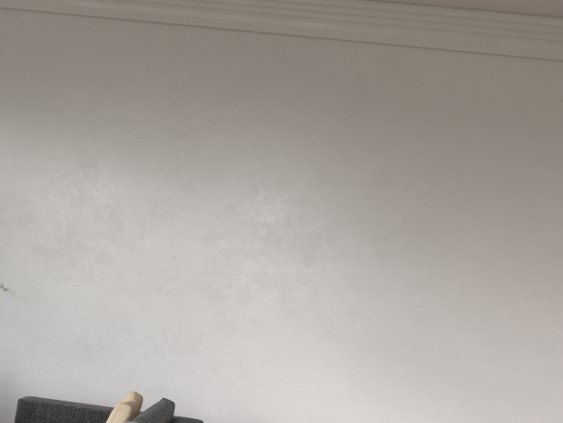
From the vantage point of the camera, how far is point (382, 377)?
21.0ft

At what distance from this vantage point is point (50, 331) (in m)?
6.42

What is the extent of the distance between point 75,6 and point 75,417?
3399 mm

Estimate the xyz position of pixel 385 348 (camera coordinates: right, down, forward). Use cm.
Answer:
(80, 106, 644)

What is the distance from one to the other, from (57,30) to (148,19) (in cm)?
76

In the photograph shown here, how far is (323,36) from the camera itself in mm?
6736

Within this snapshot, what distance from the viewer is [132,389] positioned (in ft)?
20.9

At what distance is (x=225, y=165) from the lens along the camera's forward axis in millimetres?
6612

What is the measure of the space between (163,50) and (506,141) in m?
2.82

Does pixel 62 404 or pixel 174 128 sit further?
pixel 174 128

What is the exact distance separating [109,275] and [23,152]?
1242mm

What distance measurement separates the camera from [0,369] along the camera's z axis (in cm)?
637

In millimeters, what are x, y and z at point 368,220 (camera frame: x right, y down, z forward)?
(677, 76, 6567)

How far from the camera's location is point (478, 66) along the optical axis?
22.1 ft

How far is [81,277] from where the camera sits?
6479 mm

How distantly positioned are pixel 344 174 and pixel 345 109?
1.72ft

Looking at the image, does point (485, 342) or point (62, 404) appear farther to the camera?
point (485, 342)

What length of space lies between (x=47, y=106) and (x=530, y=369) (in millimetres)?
4341

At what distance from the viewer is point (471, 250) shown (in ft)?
21.5

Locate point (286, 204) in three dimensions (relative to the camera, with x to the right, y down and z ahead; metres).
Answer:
(0.04, -0.06, 6.58)

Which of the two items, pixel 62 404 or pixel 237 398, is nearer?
pixel 62 404
